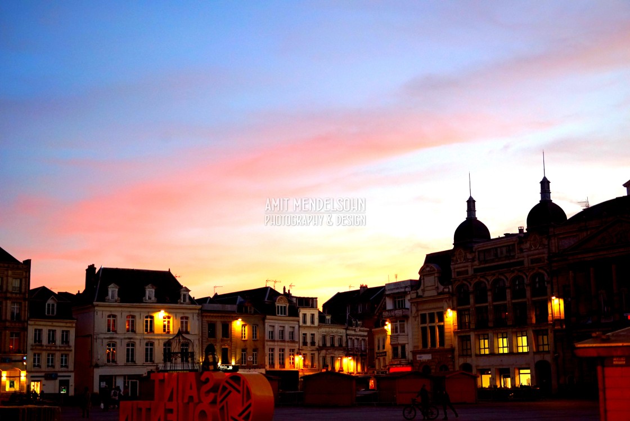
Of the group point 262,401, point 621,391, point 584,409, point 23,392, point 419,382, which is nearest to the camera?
point 621,391

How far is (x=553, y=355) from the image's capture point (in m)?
76.4

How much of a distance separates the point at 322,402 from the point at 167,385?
33994 millimetres

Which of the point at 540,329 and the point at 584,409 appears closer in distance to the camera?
the point at 584,409

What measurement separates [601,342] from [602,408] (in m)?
1.23

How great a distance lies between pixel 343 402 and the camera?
57438mm

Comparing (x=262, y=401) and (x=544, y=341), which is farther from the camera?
(x=544, y=341)

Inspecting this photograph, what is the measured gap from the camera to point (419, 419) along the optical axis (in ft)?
132

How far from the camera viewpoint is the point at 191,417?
2462 cm

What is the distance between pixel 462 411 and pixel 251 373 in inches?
1010

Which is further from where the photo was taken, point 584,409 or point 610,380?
point 584,409

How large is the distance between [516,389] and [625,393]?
5280cm

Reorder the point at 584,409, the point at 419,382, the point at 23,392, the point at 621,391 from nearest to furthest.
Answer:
1. the point at 621,391
2. the point at 584,409
3. the point at 419,382
4. the point at 23,392

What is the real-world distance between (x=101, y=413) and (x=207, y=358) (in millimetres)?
28511

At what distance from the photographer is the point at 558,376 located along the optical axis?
76.1 metres

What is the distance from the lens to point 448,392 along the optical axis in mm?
58000

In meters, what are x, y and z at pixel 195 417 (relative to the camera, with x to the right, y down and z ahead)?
(-3.55, 6.13, 24.34)

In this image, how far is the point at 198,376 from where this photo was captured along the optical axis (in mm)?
24547

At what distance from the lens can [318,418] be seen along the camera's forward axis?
40.9m

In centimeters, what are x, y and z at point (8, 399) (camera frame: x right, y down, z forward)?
(-1912, 1180, 5119)

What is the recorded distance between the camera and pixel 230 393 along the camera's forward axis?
23.5 m

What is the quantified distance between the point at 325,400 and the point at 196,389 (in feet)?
114

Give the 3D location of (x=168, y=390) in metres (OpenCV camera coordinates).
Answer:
(-4.52, 5.54, 25.30)
